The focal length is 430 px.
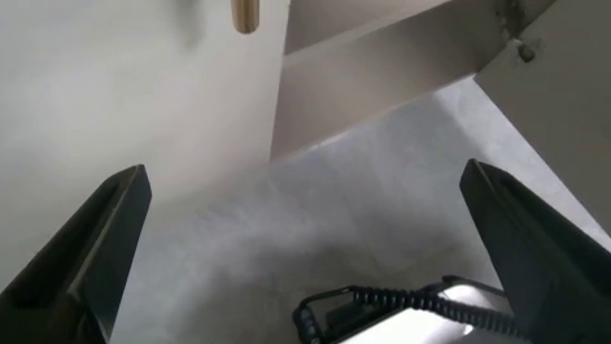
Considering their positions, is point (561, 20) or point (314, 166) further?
point (314, 166)

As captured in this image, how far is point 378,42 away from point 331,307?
1.224 feet

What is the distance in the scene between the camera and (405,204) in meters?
0.751

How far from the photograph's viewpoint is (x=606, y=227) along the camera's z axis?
65.3 centimetres

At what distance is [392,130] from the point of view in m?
0.785

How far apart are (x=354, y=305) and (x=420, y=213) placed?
314 millimetres

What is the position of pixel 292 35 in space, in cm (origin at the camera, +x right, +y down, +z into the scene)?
(-1.0, -10.0, 31.9)

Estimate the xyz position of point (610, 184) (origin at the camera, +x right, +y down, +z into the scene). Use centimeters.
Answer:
(42.0, 1.9, 60.8)

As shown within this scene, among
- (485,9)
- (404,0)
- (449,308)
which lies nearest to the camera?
(404,0)

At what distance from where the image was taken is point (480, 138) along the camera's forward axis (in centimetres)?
79.8

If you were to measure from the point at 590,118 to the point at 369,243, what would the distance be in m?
0.357

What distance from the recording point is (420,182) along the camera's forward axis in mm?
765

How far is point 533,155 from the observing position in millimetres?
797

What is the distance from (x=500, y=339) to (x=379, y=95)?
1.121 feet

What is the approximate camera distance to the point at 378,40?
2.042ft

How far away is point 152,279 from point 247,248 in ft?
0.532

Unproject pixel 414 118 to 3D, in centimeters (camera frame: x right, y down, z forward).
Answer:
(19.8, -9.6, 79.6)

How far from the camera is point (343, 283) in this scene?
2.311 ft

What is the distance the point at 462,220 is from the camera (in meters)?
0.757

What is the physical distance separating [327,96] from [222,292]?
0.354m

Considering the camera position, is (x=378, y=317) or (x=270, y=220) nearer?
(x=378, y=317)

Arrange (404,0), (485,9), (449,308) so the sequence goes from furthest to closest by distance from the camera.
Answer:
(485,9), (449,308), (404,0)
